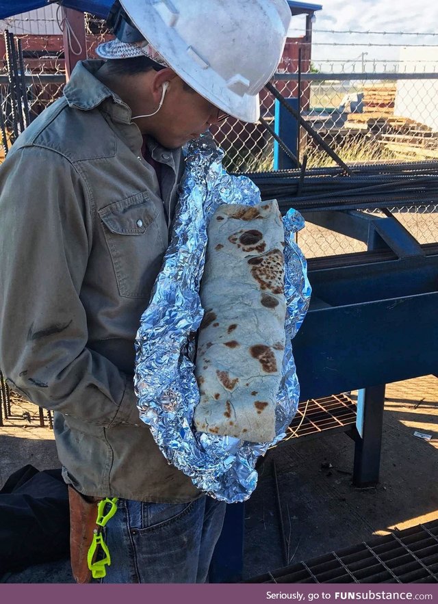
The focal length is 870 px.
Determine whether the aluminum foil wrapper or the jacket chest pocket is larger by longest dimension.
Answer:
The aluminum foil wrapper
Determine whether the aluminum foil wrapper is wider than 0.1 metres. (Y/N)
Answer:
Y
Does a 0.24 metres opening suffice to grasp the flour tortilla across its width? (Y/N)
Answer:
Y
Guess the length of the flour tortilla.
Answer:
0.35 metres
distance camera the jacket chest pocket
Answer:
1.26 metres
